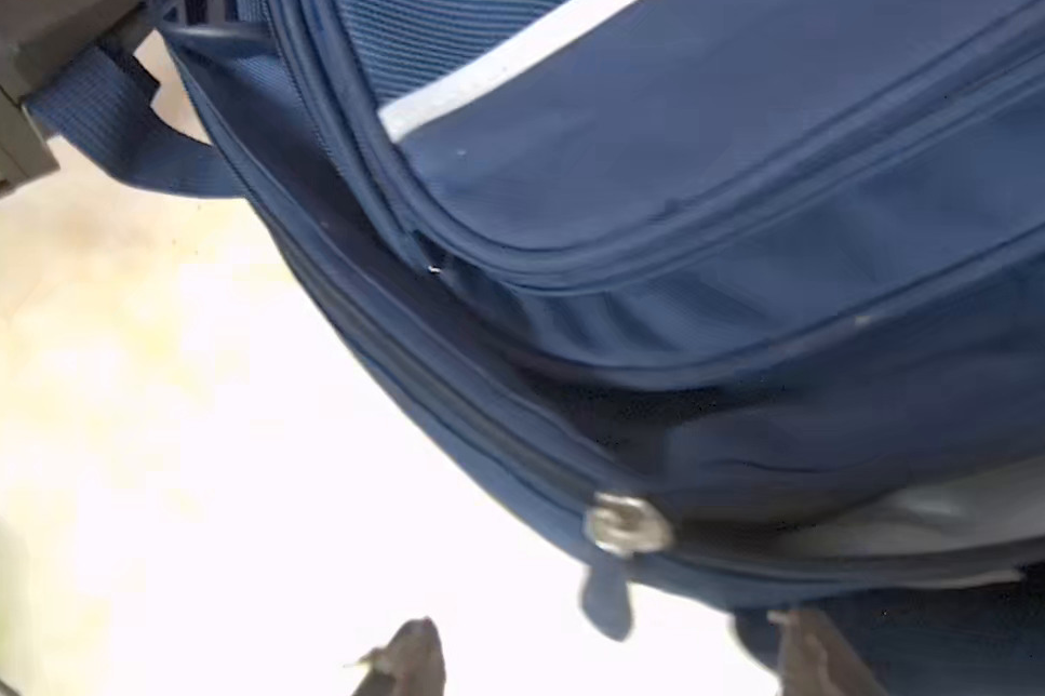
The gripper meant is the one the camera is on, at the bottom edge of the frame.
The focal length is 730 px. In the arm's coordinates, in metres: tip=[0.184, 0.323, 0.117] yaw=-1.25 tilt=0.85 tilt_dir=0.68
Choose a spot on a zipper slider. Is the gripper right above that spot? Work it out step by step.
Zipper slider: pixel (628, 526)
Where the gripper would land: (752, 608)
Gap right in the picture ≈ -0.007 m
Gap up in the picture ≈ 0.018 m
Picture right, in the arm's axes = (cos(yaw), sin(yaw)) = (cos(-1.25), sin(-1.25)) = (0.315, -0.949)
Picture up, in the arm's axes = (-sin(yaw), cos(yaw)) = (0.949, 0.315)
Move = gap right × picture right + gap up × picture up = -0.007 × (0.315, -0.949) + 0.018 × (0.949, 0.315) = (0.015, 0.012) m
New position = tip + move = (0.184, 0.323) + (0.015, 0.012) = (0.199, 0.335) m
Distance to move = √(0.015² + 0.012²) = 0.019 m
Lined up (within 0.02 m)? 0.019 < 0.02, so yes
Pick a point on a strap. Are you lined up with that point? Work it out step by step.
Strap: pixel (94, 107)
Where the gripper would land: (752, 608)
Gap right in the picture ≈ -0.166 m
Gap up in the picture ≈ 0.124 m
Picture right, in the arm's axes = (cos(yaw), sin(yaw)) = (cos(-1.25), sin(-1.25)) = (0.315, -0.949)
Picture up, in the arm's axes = (-sin(yaw), cos(yaw)) = (0.949, 0.315)
Move = gap right × picture right + gap up × picture up = -0.166 × (0.315, -0.949) + 0.124 × (0.949, 0.315) = (0.065, 0.197) m
New position = tip + move = (0.184, 0.323) + (0.065, 0.197) = (0.249, 0.520) m
Distance to move = √(0.065² + 0.197²) = 0.207 m
Lined up (within 0.02 m)? 0.207 ≥ 0.02, so no
